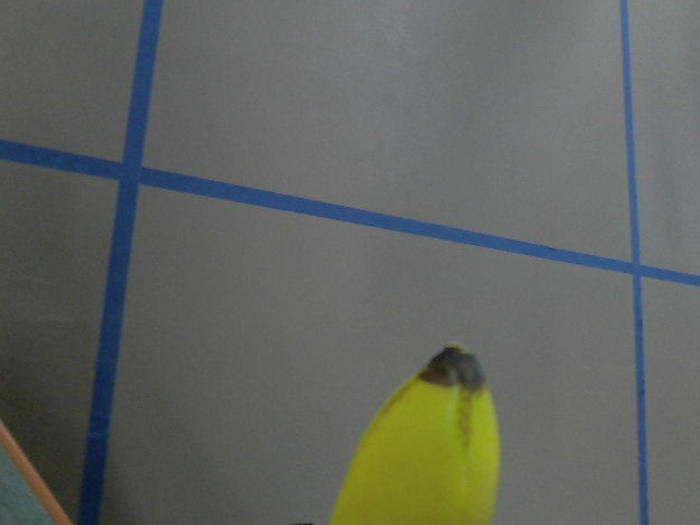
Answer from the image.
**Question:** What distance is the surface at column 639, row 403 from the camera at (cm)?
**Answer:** 42.8 centimetres.

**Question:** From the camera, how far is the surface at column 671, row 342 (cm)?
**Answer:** 45.4 centimetres.

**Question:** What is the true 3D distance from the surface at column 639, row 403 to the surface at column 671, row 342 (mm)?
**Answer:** 67 millimetres.

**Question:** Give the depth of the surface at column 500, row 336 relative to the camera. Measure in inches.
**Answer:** 14.9 inches.

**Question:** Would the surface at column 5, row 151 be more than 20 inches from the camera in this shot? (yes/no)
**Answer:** No.

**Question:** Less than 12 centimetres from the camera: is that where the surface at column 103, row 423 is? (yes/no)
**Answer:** No.

